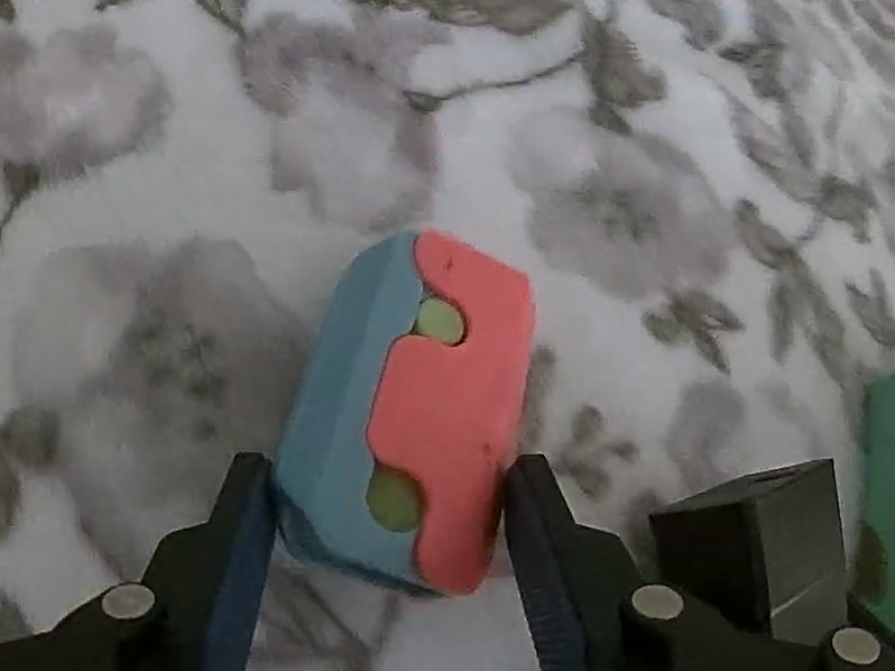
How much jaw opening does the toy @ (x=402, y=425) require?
1.5 inches.
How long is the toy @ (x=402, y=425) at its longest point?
2.5 inches.
